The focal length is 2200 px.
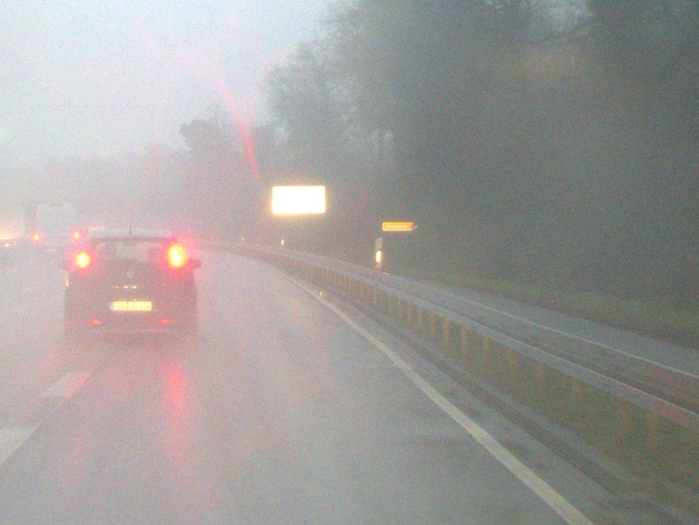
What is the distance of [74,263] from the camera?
26038 mm

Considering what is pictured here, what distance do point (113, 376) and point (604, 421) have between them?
10736mm

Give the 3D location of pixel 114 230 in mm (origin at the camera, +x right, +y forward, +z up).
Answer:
(-2793, 26060, 381)

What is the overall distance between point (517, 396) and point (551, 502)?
6.57 meters

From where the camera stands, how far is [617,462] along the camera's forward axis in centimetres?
1385

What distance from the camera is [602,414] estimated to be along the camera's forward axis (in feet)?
54.9

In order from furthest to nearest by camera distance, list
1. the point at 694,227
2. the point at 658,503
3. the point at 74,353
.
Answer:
the point at 694,227, the point at 74,353, the point at 658,503

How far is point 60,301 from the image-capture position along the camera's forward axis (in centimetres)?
2599

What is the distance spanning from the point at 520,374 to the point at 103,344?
662 cm

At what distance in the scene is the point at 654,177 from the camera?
166 ft

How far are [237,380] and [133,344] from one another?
1.31 metres

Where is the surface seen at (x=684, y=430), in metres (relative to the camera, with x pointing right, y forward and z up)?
(2.35, 15.61, -1.18)

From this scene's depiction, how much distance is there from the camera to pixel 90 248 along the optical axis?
25976 millimetres

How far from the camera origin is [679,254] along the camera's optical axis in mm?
45784

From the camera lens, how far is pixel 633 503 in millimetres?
12877

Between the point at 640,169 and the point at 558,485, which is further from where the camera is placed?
the point at 640,169

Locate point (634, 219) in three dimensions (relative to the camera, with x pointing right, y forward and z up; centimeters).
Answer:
(655, 5102, 98)

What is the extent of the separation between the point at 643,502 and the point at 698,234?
38.4 m

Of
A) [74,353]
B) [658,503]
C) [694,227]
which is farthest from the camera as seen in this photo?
[694,227]

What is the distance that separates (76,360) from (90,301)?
0.72 meters

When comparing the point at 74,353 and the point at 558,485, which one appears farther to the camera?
the point at 74,353

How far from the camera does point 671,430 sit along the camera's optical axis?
521 inches

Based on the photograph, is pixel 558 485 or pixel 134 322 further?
pixel 134 322
